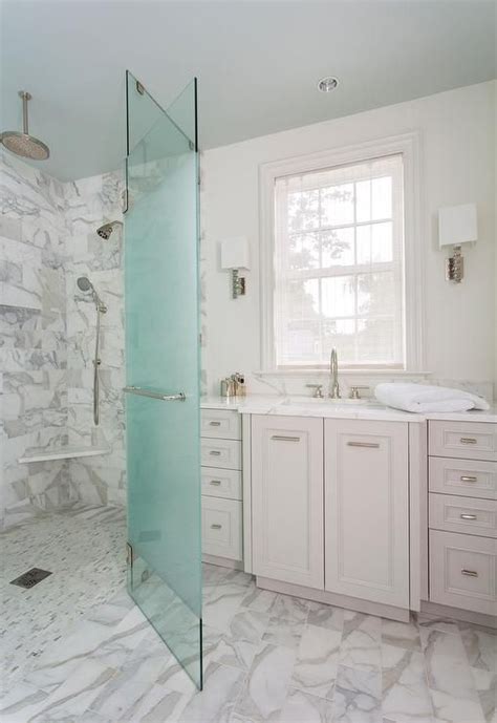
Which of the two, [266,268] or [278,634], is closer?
[278,634]

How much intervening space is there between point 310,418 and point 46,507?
2434 mm

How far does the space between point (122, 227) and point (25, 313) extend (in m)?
1.01

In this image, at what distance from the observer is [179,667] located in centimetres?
142

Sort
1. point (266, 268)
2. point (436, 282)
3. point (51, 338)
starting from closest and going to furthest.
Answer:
point (436, 282), point (266, 268), point (51, 338)

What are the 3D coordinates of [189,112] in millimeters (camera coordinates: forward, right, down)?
(1346, -214, -898)

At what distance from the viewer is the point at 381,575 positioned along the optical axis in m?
1.67

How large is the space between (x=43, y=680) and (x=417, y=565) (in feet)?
5.03

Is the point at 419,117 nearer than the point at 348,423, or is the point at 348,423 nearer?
the point at 348,423

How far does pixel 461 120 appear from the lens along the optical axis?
81.3 inches

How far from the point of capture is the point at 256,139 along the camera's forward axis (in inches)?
99.7

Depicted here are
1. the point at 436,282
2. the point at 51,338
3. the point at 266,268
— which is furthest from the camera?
the point at 51,338

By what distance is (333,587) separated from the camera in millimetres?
1744

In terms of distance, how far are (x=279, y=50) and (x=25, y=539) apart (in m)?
3.23

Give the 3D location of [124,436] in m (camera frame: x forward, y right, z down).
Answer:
(3.01, -1.00, 0.60)

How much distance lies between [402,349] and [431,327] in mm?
204

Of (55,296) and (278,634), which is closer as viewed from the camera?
(278,634)

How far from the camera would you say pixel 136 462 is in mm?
1865

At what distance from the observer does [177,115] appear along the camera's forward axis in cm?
144

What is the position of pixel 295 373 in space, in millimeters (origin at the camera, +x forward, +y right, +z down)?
(2420, 303, 75)

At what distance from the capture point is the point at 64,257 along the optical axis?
3.21 metres

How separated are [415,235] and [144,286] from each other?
156 cm

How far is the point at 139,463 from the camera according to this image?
1.83 meters
